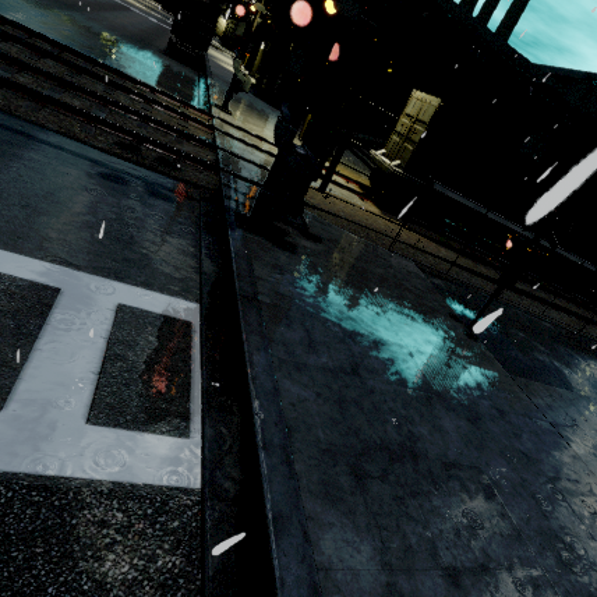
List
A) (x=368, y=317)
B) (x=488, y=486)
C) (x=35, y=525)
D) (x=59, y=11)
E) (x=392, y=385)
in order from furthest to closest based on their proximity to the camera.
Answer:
(x=59, y=11) > (x=368, y=317) > (x=392, y=385) > (x=488, y=486) > (x=35, y=525)

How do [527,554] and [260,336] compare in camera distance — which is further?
[260,336]

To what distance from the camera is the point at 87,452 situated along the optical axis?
138 inches

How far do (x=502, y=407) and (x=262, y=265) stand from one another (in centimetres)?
442

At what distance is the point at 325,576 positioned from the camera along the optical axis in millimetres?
3063

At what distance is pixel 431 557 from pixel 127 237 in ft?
18.5

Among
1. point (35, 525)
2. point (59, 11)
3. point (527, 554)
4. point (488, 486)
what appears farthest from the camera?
point (59, 11)

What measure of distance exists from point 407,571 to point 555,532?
7.66ft

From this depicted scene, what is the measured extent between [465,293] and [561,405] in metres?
4.95

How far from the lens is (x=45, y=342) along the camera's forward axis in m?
4.32

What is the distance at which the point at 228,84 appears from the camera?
94.3 feet

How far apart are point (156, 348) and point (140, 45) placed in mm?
27443

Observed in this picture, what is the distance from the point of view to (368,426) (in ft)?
15.7

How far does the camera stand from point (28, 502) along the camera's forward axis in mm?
3029

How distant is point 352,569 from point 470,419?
3.39 metres

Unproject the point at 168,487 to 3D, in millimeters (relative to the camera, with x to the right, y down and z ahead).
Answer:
(-996, 1482, 3511)

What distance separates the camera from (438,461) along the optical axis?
4.78 meters

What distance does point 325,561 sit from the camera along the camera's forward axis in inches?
125

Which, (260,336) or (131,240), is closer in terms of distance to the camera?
(260,336)

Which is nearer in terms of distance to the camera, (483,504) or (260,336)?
(483,504)

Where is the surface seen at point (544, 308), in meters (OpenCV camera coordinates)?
(8.59, 0.38, 14.74)

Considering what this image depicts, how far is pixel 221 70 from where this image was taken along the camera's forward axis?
115 ft

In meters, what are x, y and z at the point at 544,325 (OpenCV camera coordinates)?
(7.80, 0.87, 13.35)
